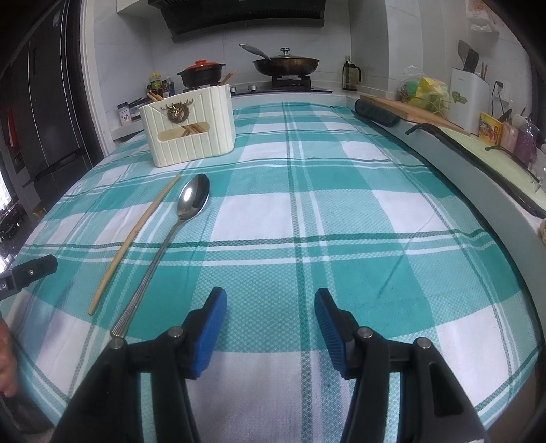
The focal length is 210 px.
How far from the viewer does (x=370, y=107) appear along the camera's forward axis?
1.444ft

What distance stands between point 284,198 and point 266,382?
0.179 metres

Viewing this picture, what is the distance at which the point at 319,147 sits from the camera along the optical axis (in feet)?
1.098

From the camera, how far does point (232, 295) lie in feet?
0.468

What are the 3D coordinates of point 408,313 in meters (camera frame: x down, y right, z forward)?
(0.054, 0.098, 0.115)

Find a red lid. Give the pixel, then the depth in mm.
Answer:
(201, 64), 709 mm

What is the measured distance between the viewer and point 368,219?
190 millimetres

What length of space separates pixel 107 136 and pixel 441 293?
111.7 cm

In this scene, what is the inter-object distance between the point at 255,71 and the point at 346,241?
1.283 metres

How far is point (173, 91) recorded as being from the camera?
977 mm

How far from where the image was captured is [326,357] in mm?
104

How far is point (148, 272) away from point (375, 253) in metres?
0.195

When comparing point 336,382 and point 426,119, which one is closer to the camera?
point 336,382

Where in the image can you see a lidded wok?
(285,64)

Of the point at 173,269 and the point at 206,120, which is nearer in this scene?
the point at 173,269

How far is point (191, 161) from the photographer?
1.096 feet

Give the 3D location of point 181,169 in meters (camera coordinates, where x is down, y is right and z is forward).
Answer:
(-0.110, -0.146, 0.314)

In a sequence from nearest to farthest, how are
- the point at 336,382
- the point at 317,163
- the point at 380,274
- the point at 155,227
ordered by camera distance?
the point at 336,382
the point at 380,274
the point at 155,227
the point at 317,163

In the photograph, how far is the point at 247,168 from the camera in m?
0.287
